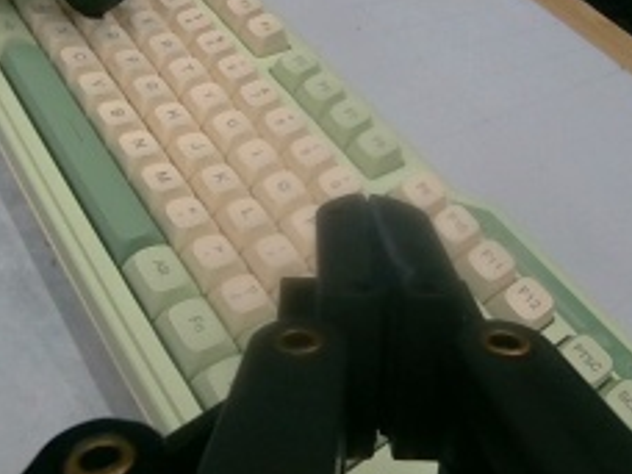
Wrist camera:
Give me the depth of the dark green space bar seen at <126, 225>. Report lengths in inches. 8.0
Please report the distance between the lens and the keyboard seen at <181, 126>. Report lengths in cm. 23.7
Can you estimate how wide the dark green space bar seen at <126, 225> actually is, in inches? 0.7
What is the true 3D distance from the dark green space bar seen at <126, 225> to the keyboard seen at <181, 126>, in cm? 5.3
